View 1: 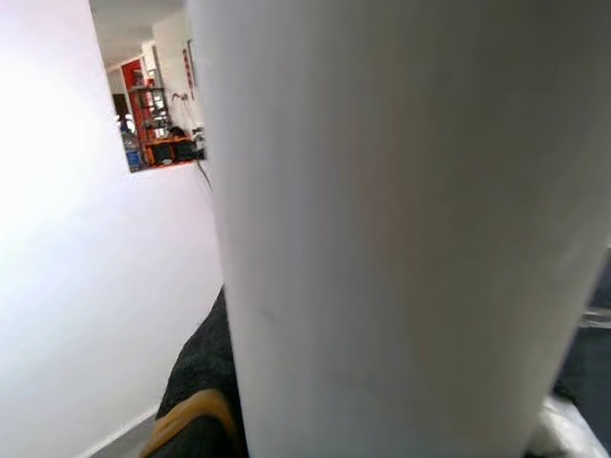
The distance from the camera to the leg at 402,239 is two inches.
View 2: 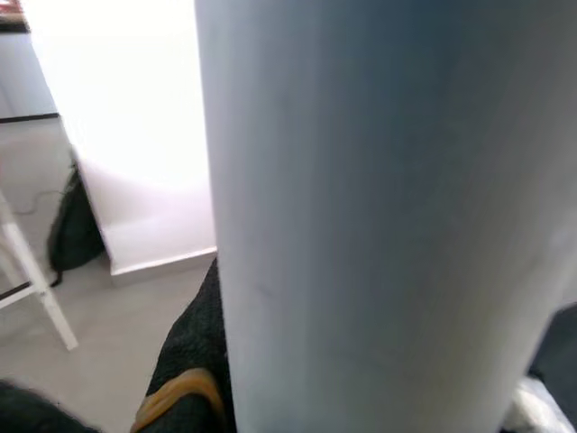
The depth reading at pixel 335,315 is two inches.
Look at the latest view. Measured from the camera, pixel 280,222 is two inches away.
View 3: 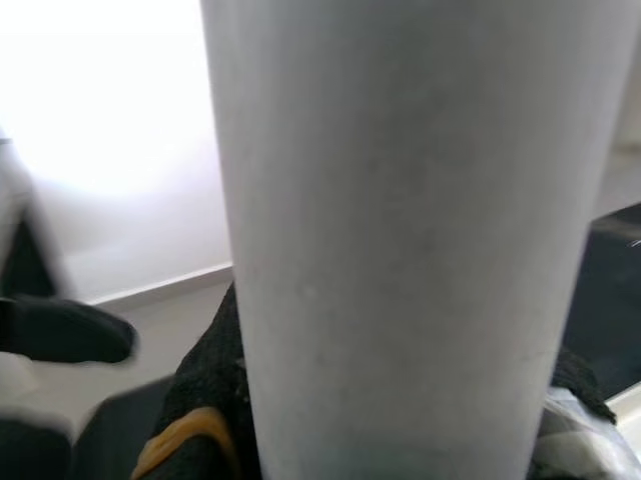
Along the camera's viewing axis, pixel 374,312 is two inches out.
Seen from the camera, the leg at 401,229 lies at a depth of two inches.
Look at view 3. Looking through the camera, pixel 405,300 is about two inches away.
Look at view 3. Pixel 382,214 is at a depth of two inches.
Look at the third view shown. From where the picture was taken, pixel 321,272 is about two inches away.
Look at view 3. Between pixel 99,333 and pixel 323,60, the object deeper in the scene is pixel 99,333.
